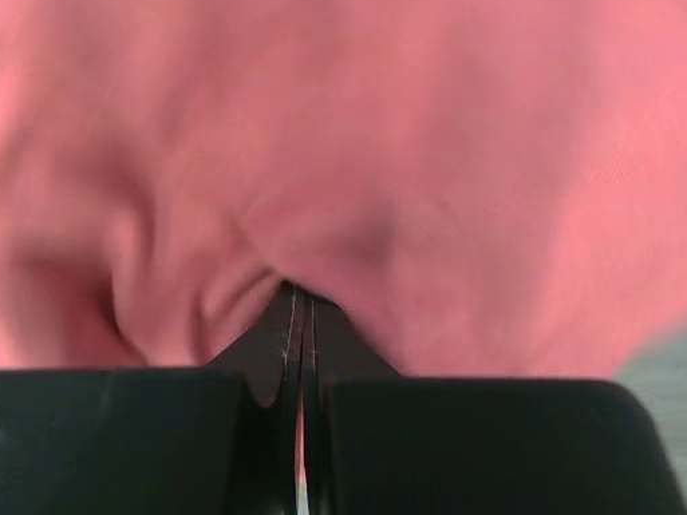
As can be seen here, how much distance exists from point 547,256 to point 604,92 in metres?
0.043

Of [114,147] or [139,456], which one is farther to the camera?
[114,147]

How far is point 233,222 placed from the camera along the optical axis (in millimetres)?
142

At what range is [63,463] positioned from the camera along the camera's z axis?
0.101ft

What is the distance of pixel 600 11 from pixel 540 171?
39 millimetres

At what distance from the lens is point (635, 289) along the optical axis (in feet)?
0.463

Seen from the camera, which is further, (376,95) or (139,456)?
(376,95)

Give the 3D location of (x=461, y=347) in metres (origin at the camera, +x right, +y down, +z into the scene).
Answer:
(0.033, 0.025, 0.149)

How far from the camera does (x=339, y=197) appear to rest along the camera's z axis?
139 millimetres

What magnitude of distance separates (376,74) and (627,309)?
0.090m

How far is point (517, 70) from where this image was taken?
0.130 metres

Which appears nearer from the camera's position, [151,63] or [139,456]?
[139,456]

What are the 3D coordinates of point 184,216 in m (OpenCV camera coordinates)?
(-0.044, -0.012, 0.143)

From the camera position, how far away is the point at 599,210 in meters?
0.137

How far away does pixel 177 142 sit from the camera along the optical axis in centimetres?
13.8

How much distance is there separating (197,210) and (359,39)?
0.062 metres

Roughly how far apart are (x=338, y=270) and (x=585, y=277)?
6.5 cm

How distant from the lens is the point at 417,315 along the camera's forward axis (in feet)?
0.482

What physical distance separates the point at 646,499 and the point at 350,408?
18 millimetres

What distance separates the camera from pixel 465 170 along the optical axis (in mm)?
137

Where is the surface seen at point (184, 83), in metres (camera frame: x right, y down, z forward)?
(-0.042, -0.046, 0.133)
